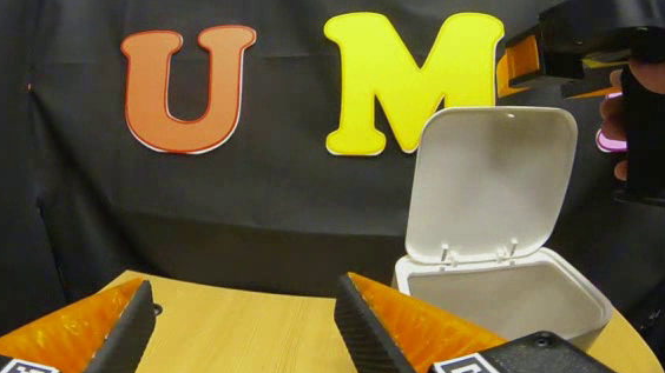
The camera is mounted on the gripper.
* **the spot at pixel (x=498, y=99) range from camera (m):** 0.628
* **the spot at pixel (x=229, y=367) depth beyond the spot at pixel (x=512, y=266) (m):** 0.122
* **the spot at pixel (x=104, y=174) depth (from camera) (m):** 0.698
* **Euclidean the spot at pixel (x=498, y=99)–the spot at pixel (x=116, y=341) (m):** 0.687
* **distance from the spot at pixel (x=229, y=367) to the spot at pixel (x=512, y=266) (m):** 0.421
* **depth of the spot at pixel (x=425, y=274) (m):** 0.388
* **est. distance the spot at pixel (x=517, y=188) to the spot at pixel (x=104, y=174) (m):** 0.752
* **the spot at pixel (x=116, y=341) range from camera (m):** 0.092
